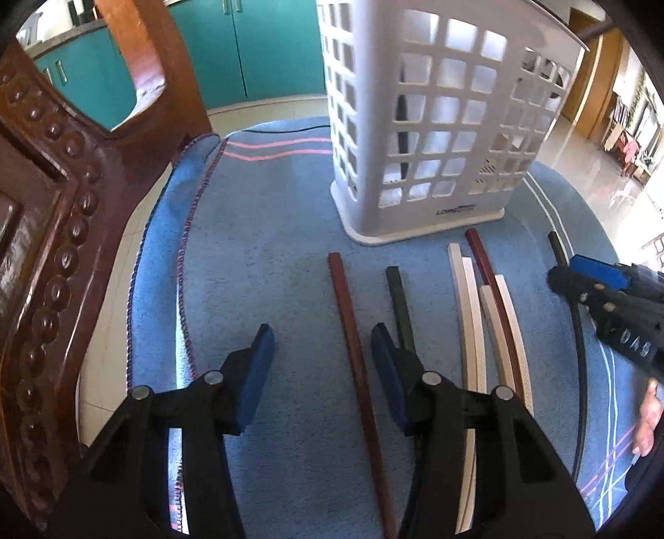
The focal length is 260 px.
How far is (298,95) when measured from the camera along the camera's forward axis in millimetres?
1162

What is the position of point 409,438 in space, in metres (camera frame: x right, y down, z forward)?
(0.041, 0.081, 0.094)

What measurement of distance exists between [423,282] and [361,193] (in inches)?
2.40

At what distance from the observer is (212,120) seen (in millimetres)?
1115

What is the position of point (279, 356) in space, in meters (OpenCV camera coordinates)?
(-0.020, 0.043, 0.116)

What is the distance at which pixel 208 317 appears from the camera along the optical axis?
0.122 meters

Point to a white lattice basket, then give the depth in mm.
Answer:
[435,123], 83 mm

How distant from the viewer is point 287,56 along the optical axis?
939mm

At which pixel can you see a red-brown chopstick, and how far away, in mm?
(353, 339), 121 mm

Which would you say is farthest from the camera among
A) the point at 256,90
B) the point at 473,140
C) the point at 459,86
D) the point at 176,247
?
the point at 256,90

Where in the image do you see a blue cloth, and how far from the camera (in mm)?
[270, 248], 147 mm

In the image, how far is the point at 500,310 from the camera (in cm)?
12.1

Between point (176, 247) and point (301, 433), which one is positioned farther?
point (176, 247)

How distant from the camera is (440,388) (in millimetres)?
68

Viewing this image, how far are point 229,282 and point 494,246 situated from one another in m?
0.172

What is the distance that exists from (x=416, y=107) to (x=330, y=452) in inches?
5.88

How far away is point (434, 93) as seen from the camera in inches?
2.80

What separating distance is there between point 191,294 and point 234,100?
1.418 m

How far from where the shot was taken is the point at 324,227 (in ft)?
0.515

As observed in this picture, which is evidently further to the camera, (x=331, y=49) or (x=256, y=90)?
(x=256, y=90)
